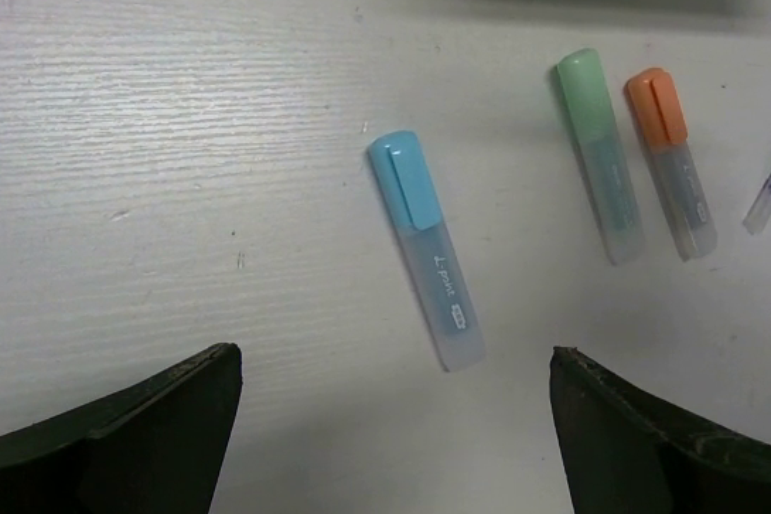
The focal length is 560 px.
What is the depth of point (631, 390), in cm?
10.8
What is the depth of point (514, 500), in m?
0.310
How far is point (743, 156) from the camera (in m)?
0.369
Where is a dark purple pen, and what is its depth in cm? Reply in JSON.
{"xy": [770, 191], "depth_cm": 38.2}
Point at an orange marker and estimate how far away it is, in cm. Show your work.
Position in the image: (654, 95)
Edge pixels: (646, 71), (703, 255)
Apparent size = √((703 - 646)² + (255 - 71)²) = 193 px
True size ≈ 11.8 cm
Depth = focal length · true size / apparent size = 560 · 11.8 / 193 = 34.2 cm
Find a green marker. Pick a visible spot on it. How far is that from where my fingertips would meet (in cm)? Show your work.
Where the fingertips would meet: pixel (392, 358), depth ≈ 14.9 cm
Green marker: pixel (582, 77), depth ≈ 28.7 cm
Forward = object depth - fingertip depth = 28.7 - 14.9 = 13.8 cm
Right of the fingertips ≈ 9.3 cm
Down from the fingertips ≈ -13.0 cm
Distance = √(forward² + right² + down²) = √(13.8² + 9.3² + (-13.0)²) = 21.1 cm
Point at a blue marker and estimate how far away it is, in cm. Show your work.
Position in the image: (396, 155)
Edge pixels: (389, 135), (466, 365)
Apparent size = √((466 - 389)² + (365 - 135)²) = 243 px
True size ≈ 11.7 cm
Depth = focal length · true size / apparent size = 560 · 11.7 / 243 = 27.0 cm
